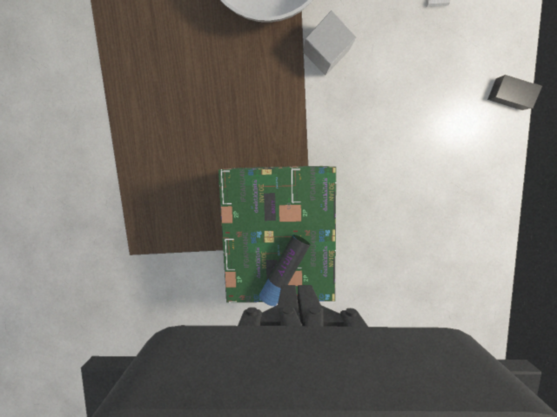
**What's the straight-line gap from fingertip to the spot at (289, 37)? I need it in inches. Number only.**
11.7

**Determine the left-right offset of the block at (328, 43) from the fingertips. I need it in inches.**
right: 1.6

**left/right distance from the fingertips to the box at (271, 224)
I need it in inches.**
left: 0.6

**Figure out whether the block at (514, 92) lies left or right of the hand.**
right

